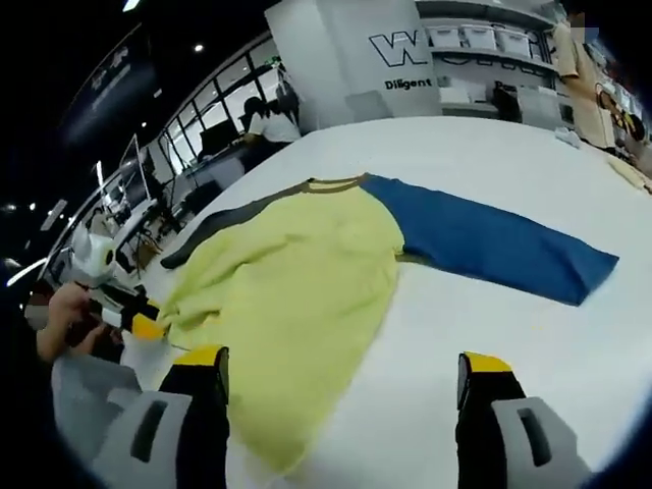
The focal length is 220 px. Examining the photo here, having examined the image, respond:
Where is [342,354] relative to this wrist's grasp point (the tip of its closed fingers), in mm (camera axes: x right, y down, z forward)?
(-8, 24, 32)

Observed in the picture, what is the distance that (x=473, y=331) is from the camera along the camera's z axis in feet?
0.46

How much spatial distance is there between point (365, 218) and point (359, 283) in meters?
0.11

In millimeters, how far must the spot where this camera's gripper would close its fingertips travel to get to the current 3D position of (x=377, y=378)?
42

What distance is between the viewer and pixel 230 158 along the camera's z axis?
1.80 meters

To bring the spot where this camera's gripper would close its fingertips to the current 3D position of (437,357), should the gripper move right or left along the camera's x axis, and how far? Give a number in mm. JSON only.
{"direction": "right", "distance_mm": 63}

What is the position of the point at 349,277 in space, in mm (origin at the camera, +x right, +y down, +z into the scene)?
(12, 23, 216)

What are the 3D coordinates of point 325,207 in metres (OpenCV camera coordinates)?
(-0.020, -0.075, 0.333)

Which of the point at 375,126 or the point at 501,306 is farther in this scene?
the point at 375,126

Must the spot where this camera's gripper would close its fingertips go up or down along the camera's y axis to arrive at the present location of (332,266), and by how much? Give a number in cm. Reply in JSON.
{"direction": "up", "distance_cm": 4.3}

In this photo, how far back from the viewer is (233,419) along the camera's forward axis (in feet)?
0.43

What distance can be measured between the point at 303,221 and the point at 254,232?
0.295ft

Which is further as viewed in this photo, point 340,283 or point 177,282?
point 177,282

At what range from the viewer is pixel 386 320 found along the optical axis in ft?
0.57

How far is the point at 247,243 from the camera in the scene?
31.1cm

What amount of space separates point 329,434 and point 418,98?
269.8cm

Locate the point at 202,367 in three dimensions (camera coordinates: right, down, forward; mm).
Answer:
(-62, 51, 74)

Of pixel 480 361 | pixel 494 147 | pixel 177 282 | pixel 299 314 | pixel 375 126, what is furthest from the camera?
pixel 375 126

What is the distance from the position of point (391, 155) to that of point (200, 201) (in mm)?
2553

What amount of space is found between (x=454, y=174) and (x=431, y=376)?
0.33 m

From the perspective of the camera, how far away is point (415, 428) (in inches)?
4.03

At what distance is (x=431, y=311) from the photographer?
165 mm

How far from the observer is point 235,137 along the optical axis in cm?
240.3

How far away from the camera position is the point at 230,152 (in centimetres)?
184.7

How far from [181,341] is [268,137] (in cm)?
197.3

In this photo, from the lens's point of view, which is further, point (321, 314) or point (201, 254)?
point (201, 254)

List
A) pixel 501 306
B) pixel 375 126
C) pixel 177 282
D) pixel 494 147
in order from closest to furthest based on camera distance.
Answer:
1. pixel 501 306
2. pixel 177 282
3. pixel 494 147
4. pixel 375 126
